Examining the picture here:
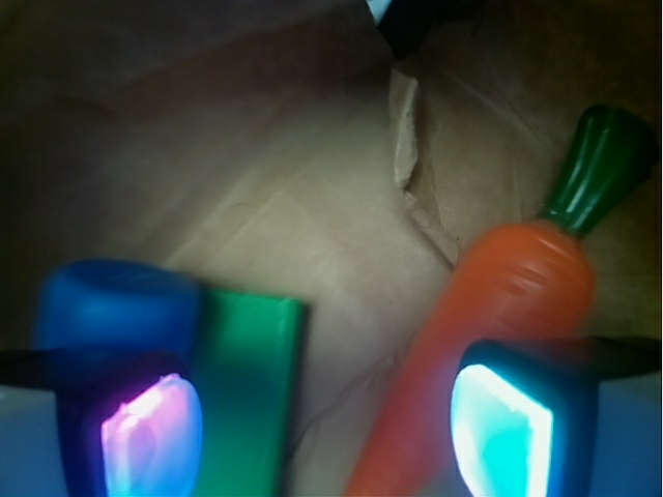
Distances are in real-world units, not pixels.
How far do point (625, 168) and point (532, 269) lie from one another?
0.033m

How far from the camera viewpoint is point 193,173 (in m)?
0.110

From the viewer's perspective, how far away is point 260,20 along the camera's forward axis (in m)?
0.074

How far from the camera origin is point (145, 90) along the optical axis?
0.285ft

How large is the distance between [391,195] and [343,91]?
1.56 inches

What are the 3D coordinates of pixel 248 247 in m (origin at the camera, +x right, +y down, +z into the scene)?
(-0.022, -0.002, 0.114)

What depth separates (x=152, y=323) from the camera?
7.7cm

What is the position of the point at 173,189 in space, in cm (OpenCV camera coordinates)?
(-4.6, -2.0, 10.9)

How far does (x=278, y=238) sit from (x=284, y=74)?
0.174 feet

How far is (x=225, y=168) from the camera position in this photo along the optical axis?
11.4cm

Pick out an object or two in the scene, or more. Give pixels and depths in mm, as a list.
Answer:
- carrot [518,295]: 76 mm
- green block [243,393]: 92 mm
- blue bottle [115,312]: 72 mm

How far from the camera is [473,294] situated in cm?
8.1

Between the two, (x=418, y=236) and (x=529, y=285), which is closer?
(x=529, y=285)

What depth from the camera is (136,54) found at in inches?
3.01

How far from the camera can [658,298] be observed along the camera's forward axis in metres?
0.095

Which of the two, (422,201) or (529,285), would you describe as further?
(422,201)
